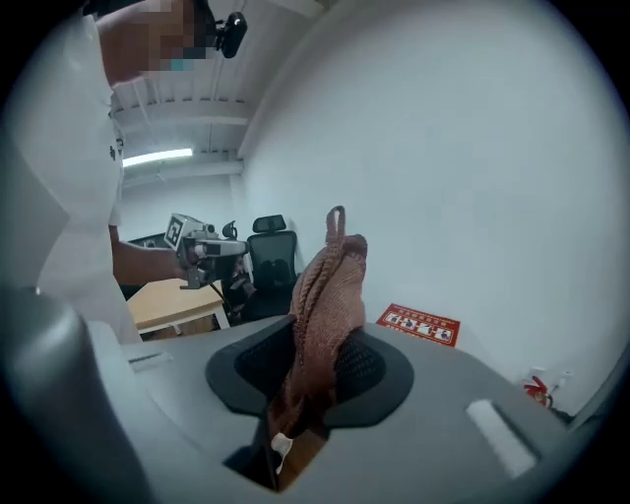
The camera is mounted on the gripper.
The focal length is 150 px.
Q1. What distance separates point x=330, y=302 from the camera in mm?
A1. roughly 95 mm

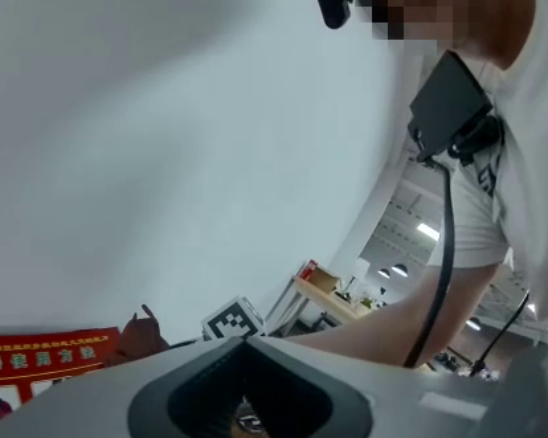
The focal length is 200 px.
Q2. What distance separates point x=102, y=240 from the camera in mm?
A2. roughly 235 mm

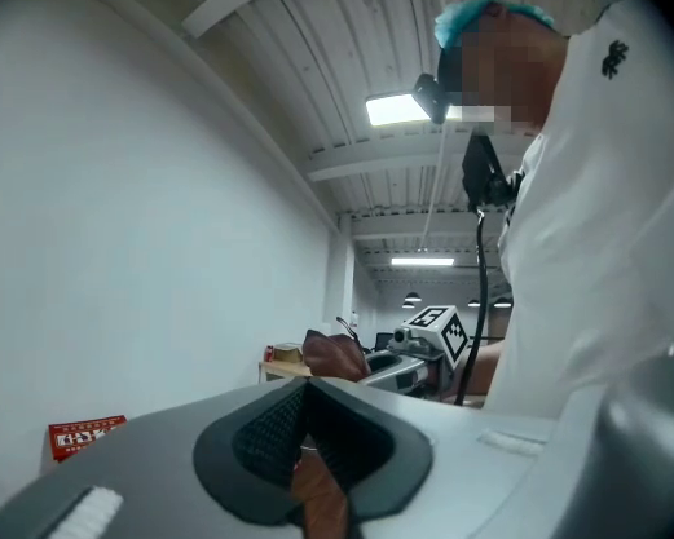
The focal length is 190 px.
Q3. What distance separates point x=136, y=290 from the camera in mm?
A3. roughly 561 mm

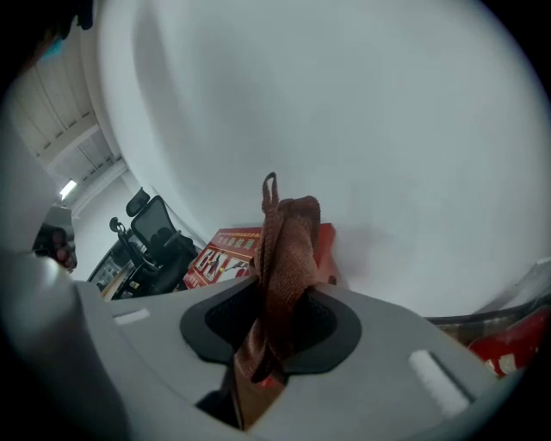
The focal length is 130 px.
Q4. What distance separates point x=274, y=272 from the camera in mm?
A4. roughly 89 mm

